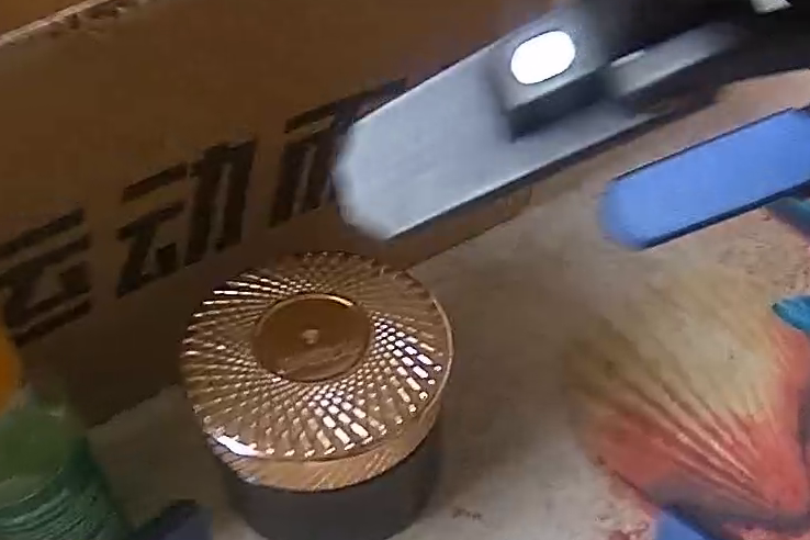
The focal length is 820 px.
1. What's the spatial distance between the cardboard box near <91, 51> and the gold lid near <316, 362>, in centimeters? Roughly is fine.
around 8 cm
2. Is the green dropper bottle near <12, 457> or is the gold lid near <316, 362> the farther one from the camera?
the gold lid
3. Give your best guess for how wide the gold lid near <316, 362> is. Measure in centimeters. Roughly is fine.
around 6 cm
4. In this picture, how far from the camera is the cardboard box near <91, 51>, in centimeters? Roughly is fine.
around 14 cm
